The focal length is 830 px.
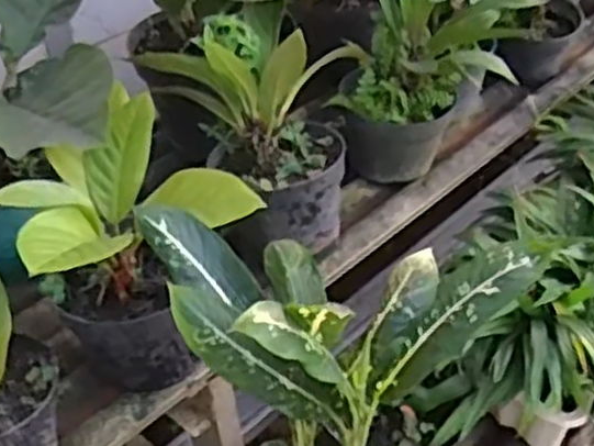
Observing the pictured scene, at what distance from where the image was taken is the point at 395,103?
4.046ft

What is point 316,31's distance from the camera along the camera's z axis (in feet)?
5.025

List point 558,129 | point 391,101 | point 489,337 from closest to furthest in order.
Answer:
point 489,337 < point 391,101 < point 558,129

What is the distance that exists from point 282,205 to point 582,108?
0.672m

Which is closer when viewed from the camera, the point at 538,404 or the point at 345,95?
the point at 538,404

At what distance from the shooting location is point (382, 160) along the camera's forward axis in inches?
50.94

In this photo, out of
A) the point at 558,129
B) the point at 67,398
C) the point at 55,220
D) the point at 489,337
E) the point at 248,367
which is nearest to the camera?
the point at 248,367

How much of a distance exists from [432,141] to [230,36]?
1.199 ft

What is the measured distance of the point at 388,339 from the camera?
76.9 cm

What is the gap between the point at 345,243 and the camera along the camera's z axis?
1.214 meters

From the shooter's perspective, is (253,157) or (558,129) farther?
(558,129)

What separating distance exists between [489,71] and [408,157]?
0.206m

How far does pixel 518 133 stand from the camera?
1444mm

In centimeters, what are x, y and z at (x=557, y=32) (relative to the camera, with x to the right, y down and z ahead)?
(48.2, -35.3, 152.8)

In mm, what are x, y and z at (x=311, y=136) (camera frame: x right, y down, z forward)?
(20, -121, 1159)

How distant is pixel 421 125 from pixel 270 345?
27.00 inches

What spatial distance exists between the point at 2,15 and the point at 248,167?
1.257 ft

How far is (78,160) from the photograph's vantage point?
898 millimetres

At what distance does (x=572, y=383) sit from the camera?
3.429 feet

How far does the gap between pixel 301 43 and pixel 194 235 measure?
0.295m

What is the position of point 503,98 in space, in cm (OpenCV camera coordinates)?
(37.0, -22.4, 148.2)

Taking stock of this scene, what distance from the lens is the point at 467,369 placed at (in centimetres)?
112.6

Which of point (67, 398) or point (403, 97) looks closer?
point (67, 398)
